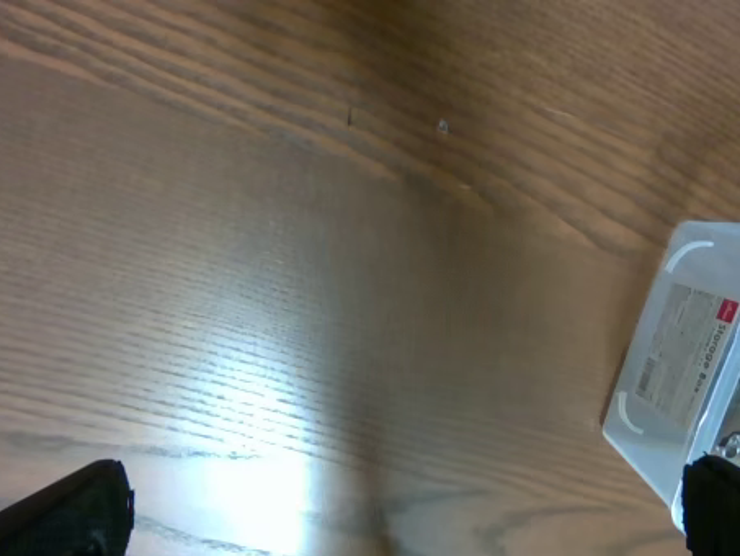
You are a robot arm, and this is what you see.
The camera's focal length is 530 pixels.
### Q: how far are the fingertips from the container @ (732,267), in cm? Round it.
27

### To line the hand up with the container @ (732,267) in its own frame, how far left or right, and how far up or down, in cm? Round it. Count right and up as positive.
17, -4

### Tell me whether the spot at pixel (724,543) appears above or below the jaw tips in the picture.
below

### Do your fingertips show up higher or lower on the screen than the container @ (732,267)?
lower

